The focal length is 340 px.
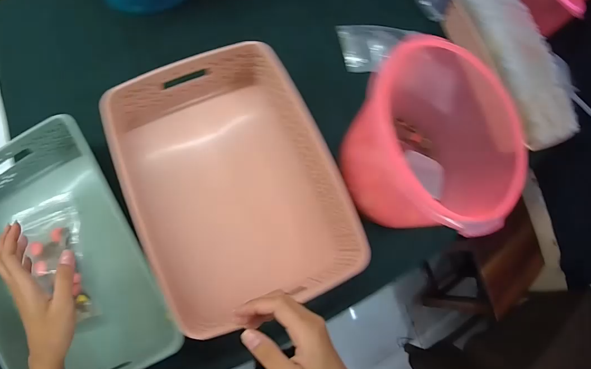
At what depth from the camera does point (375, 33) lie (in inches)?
21.82

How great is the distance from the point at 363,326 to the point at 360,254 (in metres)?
1.035

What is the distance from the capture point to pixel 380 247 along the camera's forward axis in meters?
0.465

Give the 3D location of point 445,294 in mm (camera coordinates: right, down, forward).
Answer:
(629, 431, 1245)

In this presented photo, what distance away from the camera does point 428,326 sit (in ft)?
4.064

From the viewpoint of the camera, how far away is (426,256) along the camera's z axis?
124.4 centimetres

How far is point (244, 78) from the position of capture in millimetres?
464

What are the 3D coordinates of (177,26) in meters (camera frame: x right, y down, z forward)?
(-0.196, -0.280, 0.532)

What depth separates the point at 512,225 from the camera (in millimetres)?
885

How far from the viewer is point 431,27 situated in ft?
2.128

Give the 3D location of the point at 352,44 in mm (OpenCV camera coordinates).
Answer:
(104, -226, 533)

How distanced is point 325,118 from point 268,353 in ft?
1.697

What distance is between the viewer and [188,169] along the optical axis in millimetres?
437

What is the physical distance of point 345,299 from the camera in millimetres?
435
